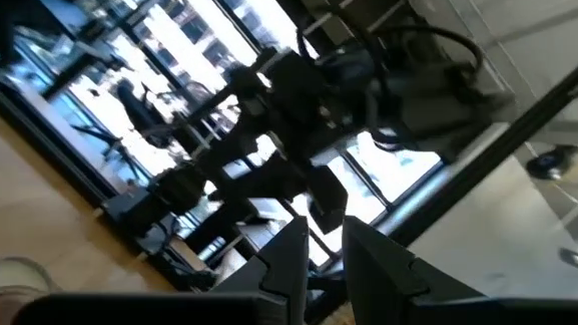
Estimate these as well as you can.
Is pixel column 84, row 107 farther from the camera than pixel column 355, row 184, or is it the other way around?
Pixel column 355, row 184
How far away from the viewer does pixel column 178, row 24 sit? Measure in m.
3.16 meters
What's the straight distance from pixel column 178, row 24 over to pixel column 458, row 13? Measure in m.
2.58 meters
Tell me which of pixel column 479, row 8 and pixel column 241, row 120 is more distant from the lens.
Pixel column 479, row 8
